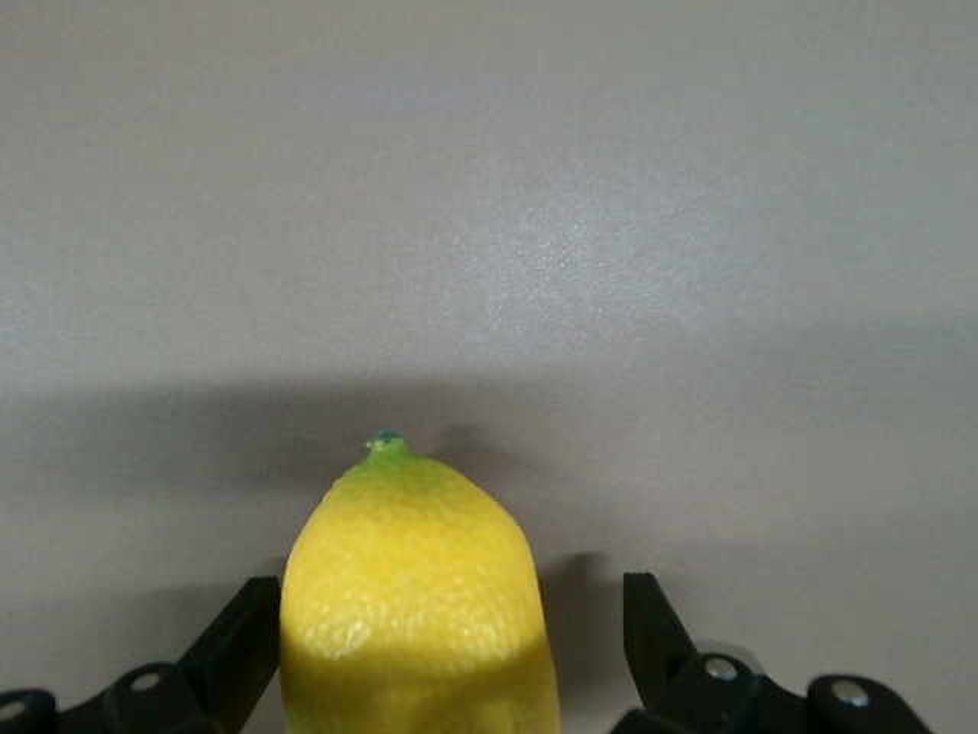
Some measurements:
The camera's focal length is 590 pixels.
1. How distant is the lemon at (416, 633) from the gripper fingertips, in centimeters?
5.4 centimeters
